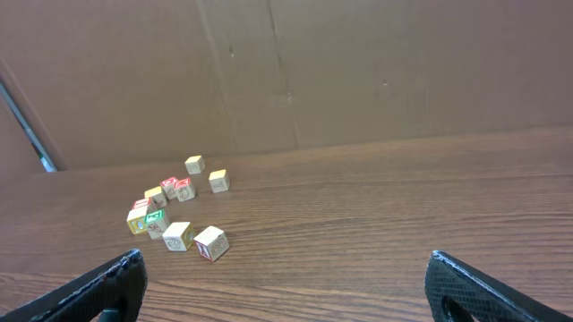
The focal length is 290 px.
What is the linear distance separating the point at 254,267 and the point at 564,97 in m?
0.57

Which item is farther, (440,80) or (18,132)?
(18,132)

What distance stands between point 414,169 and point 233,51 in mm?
413

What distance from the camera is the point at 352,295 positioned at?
292 mm

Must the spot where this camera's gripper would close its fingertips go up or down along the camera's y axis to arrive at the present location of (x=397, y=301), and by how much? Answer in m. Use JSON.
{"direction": "down", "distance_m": 0.101}

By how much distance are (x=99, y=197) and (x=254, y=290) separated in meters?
0.50

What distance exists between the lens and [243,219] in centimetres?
45.2

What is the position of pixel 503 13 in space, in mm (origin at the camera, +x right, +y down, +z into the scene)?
(345, -229, 452)

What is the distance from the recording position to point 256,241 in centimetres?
39.7

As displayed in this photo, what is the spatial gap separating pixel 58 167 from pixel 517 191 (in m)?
1.19

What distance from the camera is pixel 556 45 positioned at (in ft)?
1.49

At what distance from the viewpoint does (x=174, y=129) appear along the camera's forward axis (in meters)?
0.73

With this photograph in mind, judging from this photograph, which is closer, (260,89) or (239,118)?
(260,89)

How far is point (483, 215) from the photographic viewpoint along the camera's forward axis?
1.159ft

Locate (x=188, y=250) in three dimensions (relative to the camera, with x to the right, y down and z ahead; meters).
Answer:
(-0.134, 0.129, 0.409)

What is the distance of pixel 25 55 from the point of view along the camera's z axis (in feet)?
2.48

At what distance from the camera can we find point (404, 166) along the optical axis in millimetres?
493

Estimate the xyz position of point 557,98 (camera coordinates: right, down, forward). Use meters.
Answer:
(0.462, -0.103, 0.486)

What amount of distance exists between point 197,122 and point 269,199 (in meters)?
0.32

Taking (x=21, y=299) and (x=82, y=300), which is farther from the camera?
(x=21, y=299)

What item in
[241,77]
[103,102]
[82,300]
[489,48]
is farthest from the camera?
[103,102]

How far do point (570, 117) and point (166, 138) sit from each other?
0.83 m

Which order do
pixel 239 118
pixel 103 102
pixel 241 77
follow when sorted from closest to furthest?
pixel 241 77
pixel 239 118
pixel 103 102

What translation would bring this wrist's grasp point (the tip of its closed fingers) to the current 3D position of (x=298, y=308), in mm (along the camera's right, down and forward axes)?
(15, 115, 197)

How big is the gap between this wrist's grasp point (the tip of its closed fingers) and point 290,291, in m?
0.24

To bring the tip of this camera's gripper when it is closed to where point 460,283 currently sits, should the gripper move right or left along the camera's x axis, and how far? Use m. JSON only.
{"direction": "right", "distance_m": 0.047}

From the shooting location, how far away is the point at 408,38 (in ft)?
1.64
